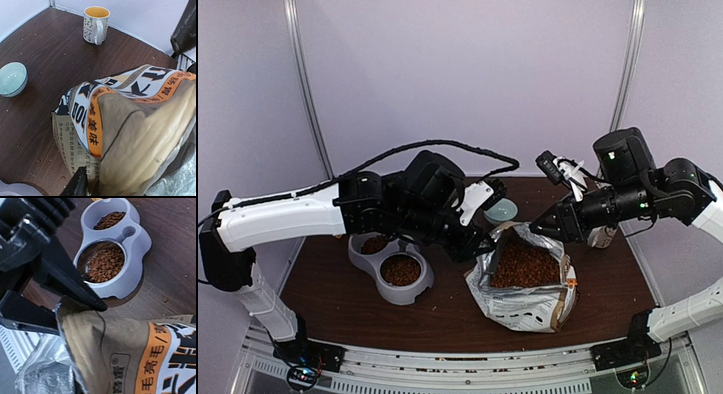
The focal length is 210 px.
Is the spot at pixel x=75, y=289 nearer to the point the photo was taken from than the double bowl at x=132, y=275? Return a boolean. true
Is the spot at pixel x=43, y=314 nearer to the point the photo was taken from than the spot at pixel x=135, y=222? Return a boolean. true
Is the spot at pixel x=102, y=209 nearer to the point the photo was taken from than the spot at pixel x=79, y=320? Return a boolean. false
Is the spot at pixel x=73, y=349 nearer to the point the photo was taken from than the spot at pixel x=176, y=257? Return a boolean. true
